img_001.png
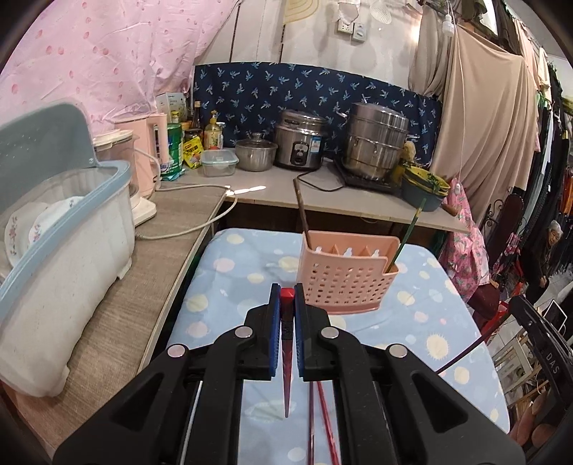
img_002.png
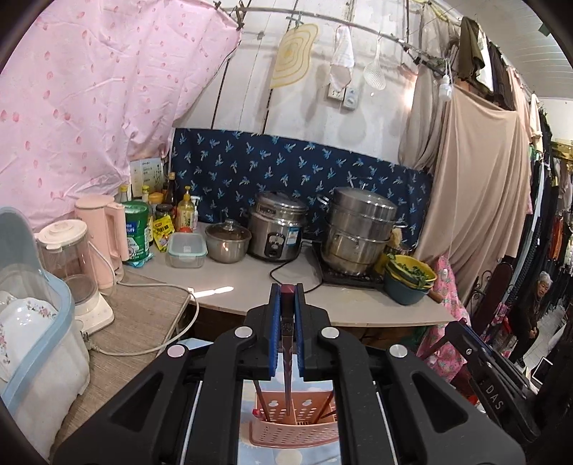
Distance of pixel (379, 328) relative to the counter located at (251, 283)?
58.7 cm
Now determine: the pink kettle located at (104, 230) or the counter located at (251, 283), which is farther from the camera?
The more distant is the counter.
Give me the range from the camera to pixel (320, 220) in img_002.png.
118.0 cm or so.
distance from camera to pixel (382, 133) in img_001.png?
Depth: 77.4 cm.
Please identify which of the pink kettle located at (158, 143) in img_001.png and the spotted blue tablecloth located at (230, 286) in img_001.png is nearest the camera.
The spotted blue tablecloth, it seems.
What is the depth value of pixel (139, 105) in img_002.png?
About 62.0 cm from the camera.
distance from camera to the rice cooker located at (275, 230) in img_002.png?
Roughly 86.7 cm from the viewpoint.
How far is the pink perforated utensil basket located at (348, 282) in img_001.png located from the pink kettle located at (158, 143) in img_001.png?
Looks like 61.0 cm.
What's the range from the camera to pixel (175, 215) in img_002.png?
The camera is 91.3 cm from pixel (175, 215) in img_002.png.
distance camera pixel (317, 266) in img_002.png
It's 99.3 cm away.
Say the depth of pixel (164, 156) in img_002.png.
Depth: 100.1 cm.
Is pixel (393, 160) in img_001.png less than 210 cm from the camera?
Yep
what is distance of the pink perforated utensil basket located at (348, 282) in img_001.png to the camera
Close to 36.2 cm.
